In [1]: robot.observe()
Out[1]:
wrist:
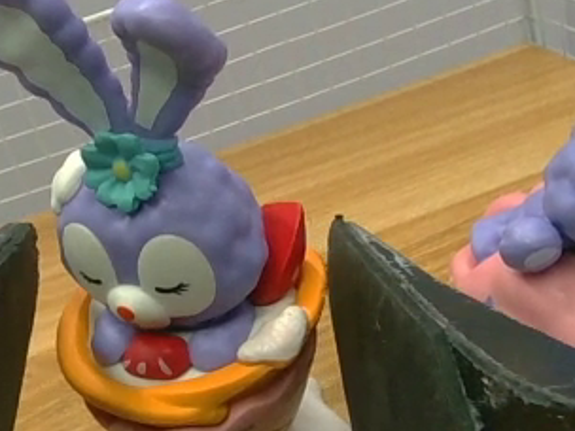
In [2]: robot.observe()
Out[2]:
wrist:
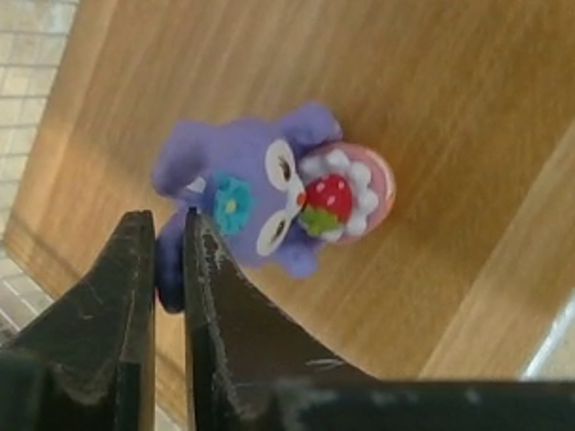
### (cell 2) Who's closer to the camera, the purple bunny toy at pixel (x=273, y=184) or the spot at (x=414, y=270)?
the purple bunny toy at pixel (x=273, y=184)

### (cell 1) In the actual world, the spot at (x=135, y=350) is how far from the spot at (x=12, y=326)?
0.022 metres

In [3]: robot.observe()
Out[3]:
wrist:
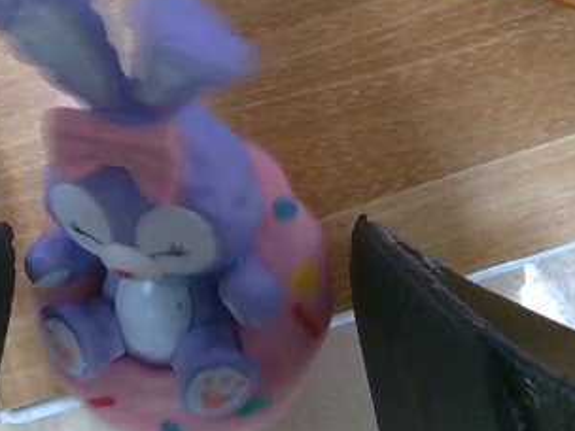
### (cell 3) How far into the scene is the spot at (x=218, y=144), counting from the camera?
0.112 metres

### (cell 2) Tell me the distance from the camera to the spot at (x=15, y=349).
0.082 metres

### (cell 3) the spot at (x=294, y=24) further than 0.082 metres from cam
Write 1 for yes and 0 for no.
1

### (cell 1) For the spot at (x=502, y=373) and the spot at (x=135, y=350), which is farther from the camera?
the spot at (x=135, y=350)

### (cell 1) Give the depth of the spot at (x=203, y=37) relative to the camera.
0.099 metres

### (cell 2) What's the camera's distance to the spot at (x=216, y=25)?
0.235 metres

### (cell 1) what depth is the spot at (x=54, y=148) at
0.286 metres

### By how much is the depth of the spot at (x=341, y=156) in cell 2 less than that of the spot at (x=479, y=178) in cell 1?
0.037 metres

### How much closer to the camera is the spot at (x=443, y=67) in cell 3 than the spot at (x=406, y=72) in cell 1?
0.156 metres

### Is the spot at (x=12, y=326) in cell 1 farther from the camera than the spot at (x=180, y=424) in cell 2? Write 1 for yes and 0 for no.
0

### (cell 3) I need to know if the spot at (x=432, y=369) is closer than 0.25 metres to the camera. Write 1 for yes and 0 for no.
1

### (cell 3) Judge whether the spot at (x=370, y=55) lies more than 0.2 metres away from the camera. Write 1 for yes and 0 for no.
0

